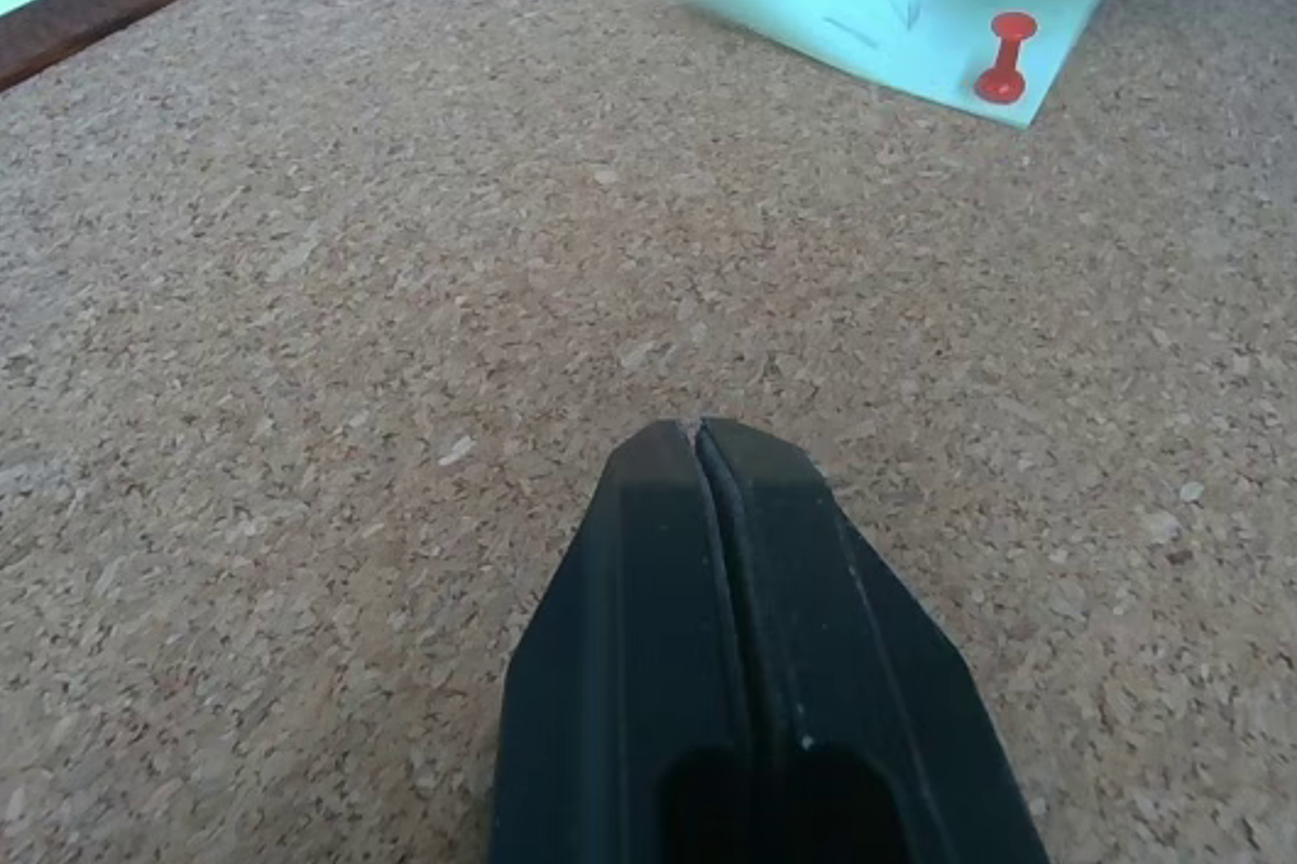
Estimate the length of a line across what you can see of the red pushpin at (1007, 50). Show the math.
True span ≈ 1.4 cm
Opposite edges: (997, 100), (1015, 14)
Apparent span = sqrt((1015 - 997)^2 + (100 - 14)^2) = 88 px
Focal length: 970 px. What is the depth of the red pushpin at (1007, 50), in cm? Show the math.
Depth = focal length * true span / apparent span = 970 * 1.4 / 88 = 15.4 cm
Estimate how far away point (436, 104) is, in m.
0.16
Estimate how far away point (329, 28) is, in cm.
17.2
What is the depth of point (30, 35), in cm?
16.6
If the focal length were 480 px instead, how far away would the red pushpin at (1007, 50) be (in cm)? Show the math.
Depth = focal length * true span / apparent span = 480 * 1.4 / 88 = 7.6 cm
